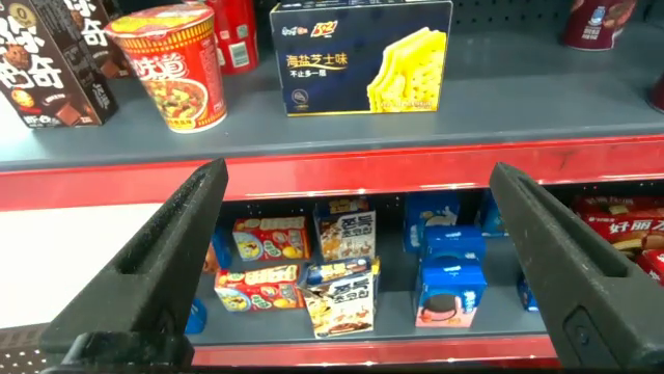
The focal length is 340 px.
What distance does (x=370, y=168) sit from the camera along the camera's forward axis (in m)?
0.32

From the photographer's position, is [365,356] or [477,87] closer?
[477,87]

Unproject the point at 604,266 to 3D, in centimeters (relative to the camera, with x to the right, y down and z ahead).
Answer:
(6.2, 1.7, 7.8)

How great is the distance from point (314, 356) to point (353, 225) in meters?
0.24

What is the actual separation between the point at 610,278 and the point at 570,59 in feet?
1.55

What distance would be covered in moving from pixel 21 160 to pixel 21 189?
0.093 ft

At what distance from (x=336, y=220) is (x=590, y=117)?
0.37m

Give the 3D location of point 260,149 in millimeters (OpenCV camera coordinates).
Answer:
(-67, -38, 322)

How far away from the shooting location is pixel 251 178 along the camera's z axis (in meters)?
0.32

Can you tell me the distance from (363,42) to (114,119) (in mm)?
292

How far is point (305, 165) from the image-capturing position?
1.042 ft

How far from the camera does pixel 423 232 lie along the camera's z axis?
1.996 ft

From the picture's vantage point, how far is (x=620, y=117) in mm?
328

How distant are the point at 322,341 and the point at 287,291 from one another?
0.341ft

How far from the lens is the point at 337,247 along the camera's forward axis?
625 millimetres

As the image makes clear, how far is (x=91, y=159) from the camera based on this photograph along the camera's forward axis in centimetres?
33.1

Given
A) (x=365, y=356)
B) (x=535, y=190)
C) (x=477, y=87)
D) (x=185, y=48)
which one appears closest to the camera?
(x=535, y=190)

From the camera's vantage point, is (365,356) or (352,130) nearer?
(352,130)

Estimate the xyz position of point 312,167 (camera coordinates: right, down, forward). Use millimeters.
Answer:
(-18, -21, 319)

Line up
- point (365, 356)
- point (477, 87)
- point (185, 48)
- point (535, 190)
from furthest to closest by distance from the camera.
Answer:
point (365, 356) > point (477, 87) > point (185, 48) > point (535, 190)

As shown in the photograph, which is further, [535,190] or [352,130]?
[352,130]

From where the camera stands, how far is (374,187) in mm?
325

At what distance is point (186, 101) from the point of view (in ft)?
1.08
